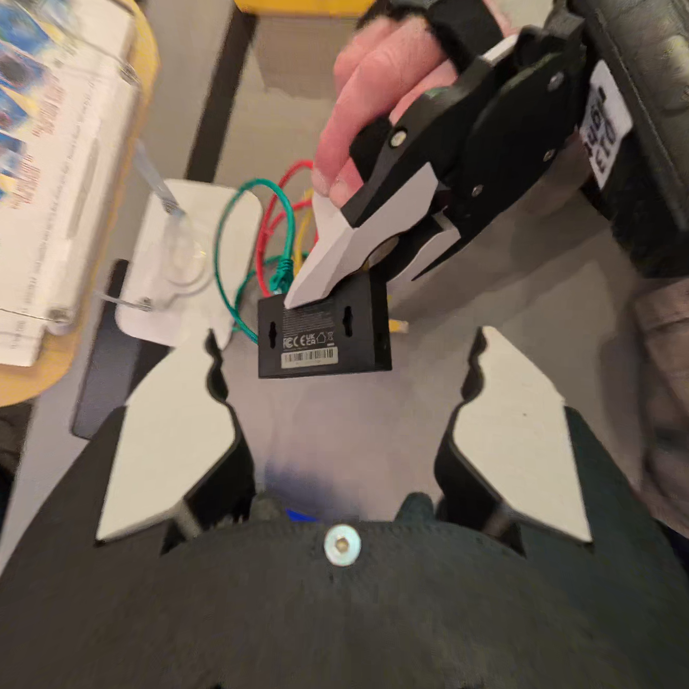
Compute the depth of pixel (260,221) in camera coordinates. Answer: About 38.6 cm.
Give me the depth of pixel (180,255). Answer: Its depth is about 38.7 cm.
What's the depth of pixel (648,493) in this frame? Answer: It's roughly 33.6 cm from the lens.
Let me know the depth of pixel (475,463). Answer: Maybe 6.6 cm.
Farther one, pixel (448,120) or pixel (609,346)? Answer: Pixel (609,346) sits farther back.
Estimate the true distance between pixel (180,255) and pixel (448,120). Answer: Looks like 38.4 cm.
